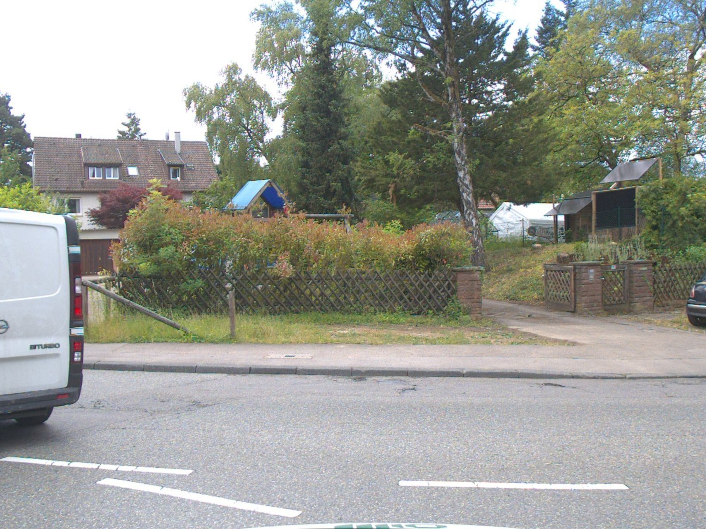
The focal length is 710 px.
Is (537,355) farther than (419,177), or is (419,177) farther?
(419,177)

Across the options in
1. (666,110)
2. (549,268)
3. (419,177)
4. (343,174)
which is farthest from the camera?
(343,174)

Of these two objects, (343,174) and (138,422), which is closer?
(138,422)

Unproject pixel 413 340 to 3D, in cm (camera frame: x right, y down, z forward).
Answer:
(108, 131, 1281)

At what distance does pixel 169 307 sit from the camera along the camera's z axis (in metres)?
14.8

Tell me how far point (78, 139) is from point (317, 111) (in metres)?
33.6

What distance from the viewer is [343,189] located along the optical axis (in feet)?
126

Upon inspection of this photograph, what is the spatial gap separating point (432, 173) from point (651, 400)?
56.2 feet

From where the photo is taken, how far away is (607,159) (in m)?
30.3

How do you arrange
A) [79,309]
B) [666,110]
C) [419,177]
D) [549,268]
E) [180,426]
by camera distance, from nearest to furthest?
[79,309], [180,426], [549,268], [419,177], [666,110]

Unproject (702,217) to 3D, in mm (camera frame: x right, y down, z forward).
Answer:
(10499, -1342, 21387)

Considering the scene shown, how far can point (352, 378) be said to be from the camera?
32.1ft

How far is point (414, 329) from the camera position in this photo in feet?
48.3

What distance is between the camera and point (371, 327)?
14.7 metres

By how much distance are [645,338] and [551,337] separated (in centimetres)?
169

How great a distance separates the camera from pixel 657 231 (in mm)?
22737

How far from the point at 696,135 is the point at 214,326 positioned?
777 inches

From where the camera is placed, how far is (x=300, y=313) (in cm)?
1547

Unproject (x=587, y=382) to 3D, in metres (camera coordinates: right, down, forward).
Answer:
(3.19, 1.53, 9.73)

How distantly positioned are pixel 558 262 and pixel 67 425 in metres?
17.9

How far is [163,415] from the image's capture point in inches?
294

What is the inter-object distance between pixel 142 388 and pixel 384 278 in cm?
756

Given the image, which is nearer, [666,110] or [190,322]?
[190,322]
